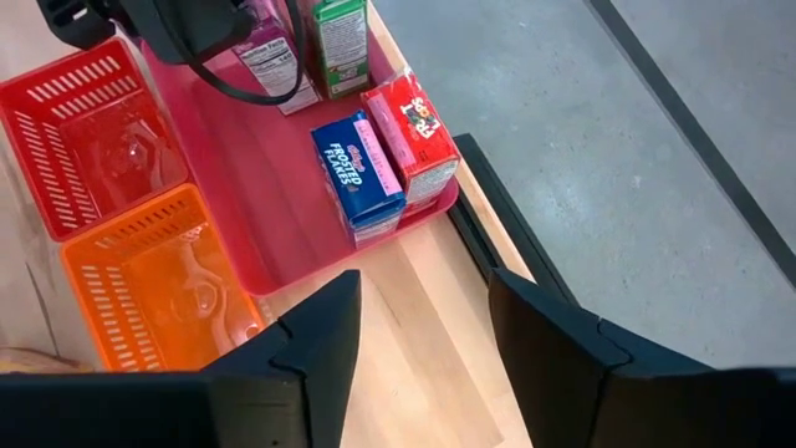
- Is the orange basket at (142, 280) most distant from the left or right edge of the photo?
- right
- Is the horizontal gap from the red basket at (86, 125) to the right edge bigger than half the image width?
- yes
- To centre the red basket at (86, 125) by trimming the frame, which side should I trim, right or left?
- right
